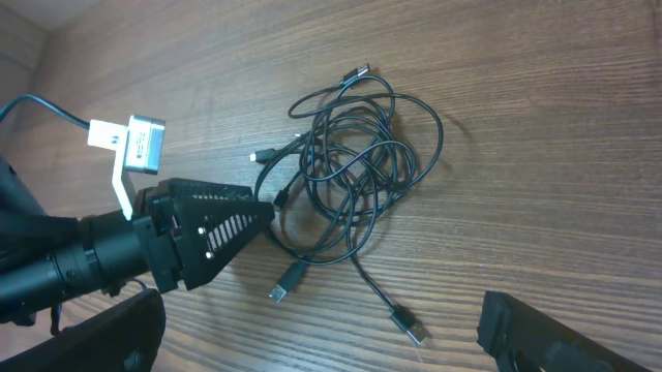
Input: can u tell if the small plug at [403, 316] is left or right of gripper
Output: right
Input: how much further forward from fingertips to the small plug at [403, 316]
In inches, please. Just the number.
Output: 4.8
